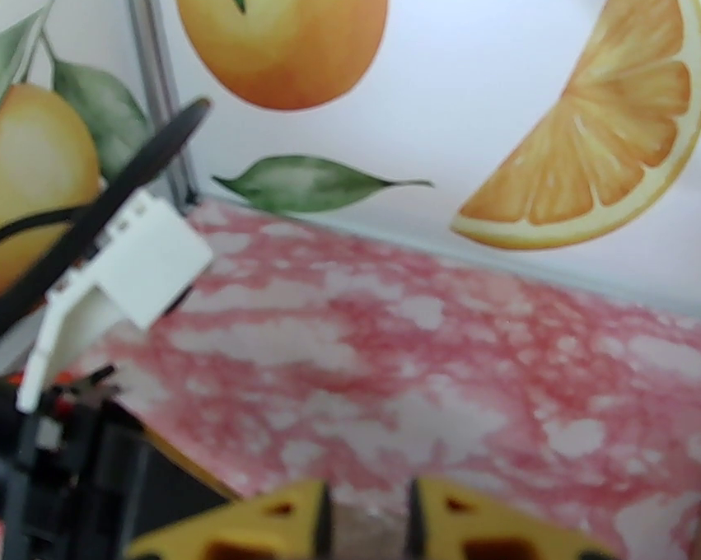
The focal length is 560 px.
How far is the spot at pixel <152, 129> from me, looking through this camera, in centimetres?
68.0 cm.
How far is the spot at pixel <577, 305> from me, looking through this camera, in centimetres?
49.8 cm.
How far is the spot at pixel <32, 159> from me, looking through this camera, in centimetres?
52.8 cm.
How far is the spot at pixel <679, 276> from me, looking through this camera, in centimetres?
47.1 cm.
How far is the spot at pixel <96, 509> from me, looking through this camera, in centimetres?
14.7 cm.
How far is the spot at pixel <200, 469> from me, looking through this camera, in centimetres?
22.3 cm.
